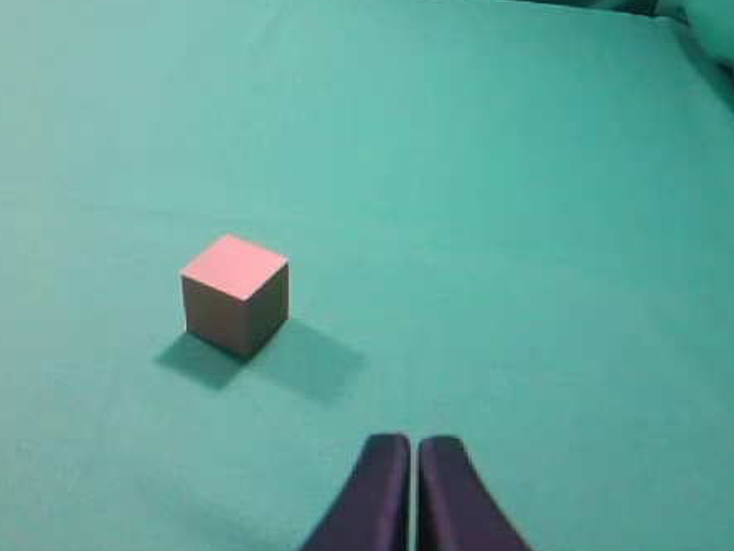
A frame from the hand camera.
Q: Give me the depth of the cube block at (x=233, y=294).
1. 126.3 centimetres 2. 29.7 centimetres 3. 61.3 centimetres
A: 2.
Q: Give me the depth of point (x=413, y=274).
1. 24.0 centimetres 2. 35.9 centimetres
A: 2.
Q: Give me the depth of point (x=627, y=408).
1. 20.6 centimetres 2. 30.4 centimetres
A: 2.
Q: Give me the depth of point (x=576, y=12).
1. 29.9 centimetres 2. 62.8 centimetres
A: 2.
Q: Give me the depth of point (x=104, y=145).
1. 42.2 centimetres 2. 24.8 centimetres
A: 1.
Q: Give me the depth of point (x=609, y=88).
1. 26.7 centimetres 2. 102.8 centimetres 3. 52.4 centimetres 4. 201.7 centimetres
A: 3.
